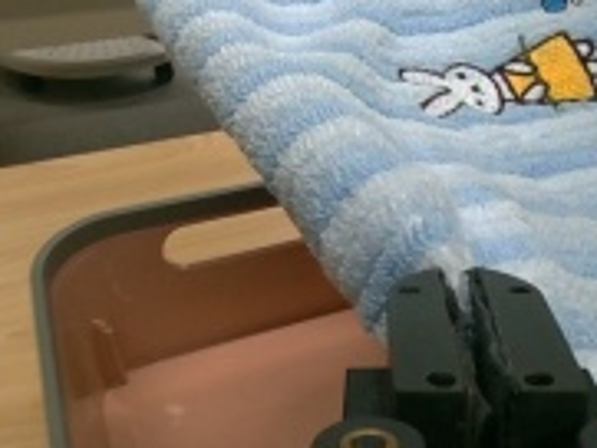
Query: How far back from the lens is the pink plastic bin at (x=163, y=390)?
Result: 357 mm.
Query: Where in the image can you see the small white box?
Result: Not in frame.
